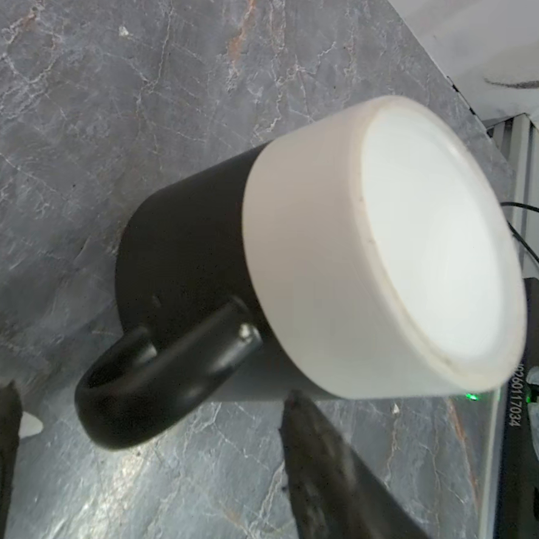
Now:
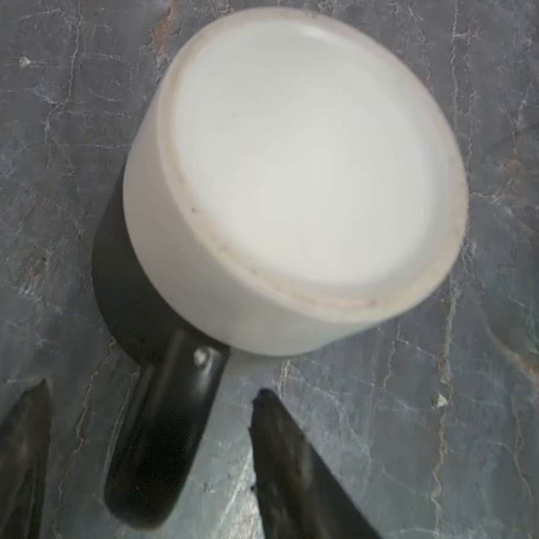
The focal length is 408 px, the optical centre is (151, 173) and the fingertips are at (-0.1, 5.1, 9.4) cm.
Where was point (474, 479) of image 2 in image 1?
[409, 470]
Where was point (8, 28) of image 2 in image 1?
out of view
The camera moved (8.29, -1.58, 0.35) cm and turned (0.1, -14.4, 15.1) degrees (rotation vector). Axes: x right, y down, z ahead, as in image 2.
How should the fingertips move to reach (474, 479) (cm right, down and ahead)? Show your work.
In image 1: (409, 470)
Lens distortion: small
Corrected for the turn = (409, 470) rotated by (-0.1, 14.4, -15.1) degrees = (681, 436)
Parallax in x = 681 - 474 = 207 px
Pixels from centre = 681 - 151 = 530 px
Depth = (focal length * move right - pixels from centre * move ahead) / parallax = (408 * 8.29 - 530 * 0.35) / 207 = (3382.32 - 185.5) / 207 = 3196.82 / 207 = 15.4 cm
Right of the camera ≈ 12.2 cm
Down from the camera ≈ 10.9 cm
Offset = (right, down, depth) - fingertips = (12.2, 10.9, 15.4) - (-0.1, 5.1, 9.4) = (12.3, 5.8, 6.0) cm
Would closing now pinch that exact spot? no
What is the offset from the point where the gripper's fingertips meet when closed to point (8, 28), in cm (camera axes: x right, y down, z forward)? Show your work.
In image 1: out of view, so can't triangulate
Depth ≈ 20.8 cm
Right of the camera ≈ -7.3 cm
Down from the camera ≈ -6.9 cm
Offset = (right, down, depth) - fingertips = (-7.3, -6.9, 20.8) - (-0.1, 5.1, 9.4) = (-7.2, -12.0, 11.4) cm
Would closing now pinch that exact spot? no
